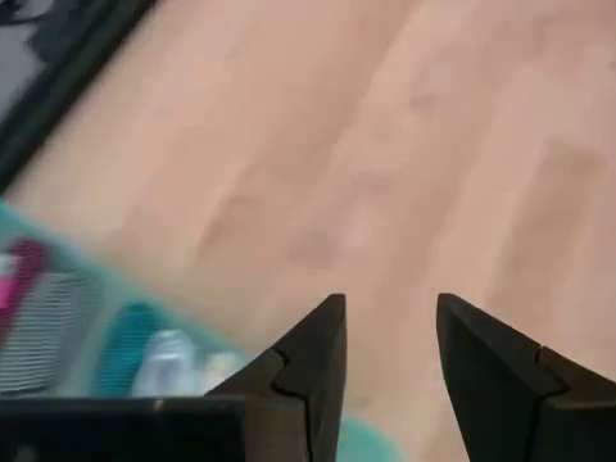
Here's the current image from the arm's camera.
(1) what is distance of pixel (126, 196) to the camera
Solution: About 27.9 centimetres.
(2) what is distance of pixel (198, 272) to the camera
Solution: About 27.2 centimetres.
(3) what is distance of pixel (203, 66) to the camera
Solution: About 30.4 centimetres.
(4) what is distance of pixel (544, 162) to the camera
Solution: About 30.7 centimetres.
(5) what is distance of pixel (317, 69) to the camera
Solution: About 31.0 centimetres.
